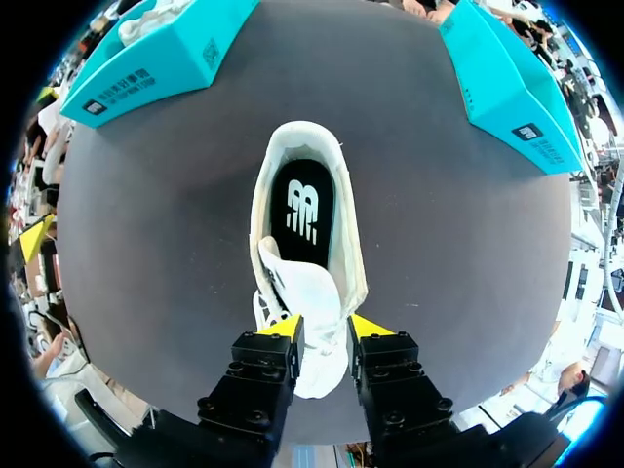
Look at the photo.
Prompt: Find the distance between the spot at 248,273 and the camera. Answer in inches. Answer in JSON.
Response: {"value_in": 9.0}

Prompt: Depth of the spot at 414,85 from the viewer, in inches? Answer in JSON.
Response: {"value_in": 9.0}

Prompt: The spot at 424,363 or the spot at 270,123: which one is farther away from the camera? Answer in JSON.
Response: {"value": "spot at 424,363"}

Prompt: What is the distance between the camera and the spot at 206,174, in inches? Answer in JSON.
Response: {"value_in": 8.4}

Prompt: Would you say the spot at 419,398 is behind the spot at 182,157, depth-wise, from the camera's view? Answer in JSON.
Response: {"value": false}

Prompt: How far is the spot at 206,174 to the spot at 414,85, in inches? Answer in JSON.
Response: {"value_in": 12.8}

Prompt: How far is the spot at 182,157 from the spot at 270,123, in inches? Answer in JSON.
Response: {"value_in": 5.0}

